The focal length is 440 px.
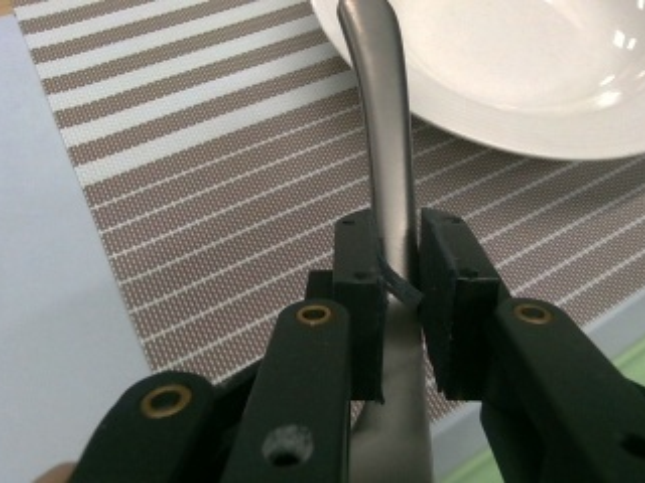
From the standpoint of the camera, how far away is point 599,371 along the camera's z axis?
5.7 cm

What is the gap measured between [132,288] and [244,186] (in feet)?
0.205

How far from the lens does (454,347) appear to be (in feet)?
0.248

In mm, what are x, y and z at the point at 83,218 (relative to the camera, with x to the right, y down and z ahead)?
(-100, -10, 190)

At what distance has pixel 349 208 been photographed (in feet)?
0.635

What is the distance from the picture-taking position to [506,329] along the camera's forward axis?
0.067 metres

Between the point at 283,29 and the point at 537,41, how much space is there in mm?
140

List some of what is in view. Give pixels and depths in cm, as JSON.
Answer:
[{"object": "plate", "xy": [571, 81], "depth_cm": 21.8}]

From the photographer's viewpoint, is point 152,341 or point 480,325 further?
point 152,341

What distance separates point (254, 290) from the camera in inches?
6.98

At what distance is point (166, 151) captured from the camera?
20.4 cm

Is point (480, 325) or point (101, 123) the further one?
point (101, 123)

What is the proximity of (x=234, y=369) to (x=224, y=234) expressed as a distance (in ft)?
0.184

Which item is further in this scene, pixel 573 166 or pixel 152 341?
pixel 573 166

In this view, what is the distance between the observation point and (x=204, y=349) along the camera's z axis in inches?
6.59

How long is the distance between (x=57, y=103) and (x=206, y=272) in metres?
0.116

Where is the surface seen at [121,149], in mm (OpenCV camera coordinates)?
(-90, -42, 204)

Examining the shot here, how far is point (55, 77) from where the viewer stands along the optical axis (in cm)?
22.1
